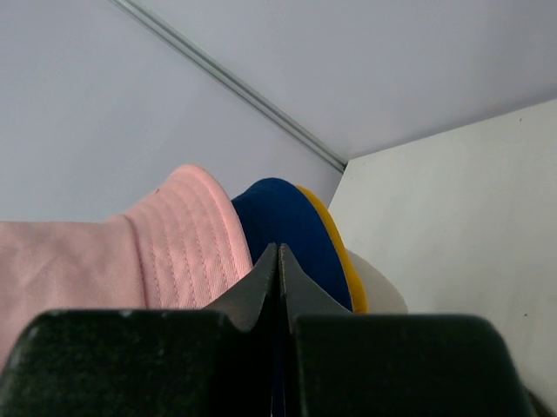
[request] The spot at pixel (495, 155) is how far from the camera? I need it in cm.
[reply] Close to 57.8 centimeters.
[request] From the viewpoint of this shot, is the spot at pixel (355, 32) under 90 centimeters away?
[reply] yes
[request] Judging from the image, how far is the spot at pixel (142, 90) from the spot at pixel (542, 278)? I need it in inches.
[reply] About 32.7 inches, straight-line.
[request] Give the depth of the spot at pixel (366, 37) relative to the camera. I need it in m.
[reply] I'd say 0.612 meters.
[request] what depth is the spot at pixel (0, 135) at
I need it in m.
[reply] Around 0.652 meters.
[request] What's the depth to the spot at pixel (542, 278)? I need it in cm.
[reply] About 42.4 centimeters from the camera.
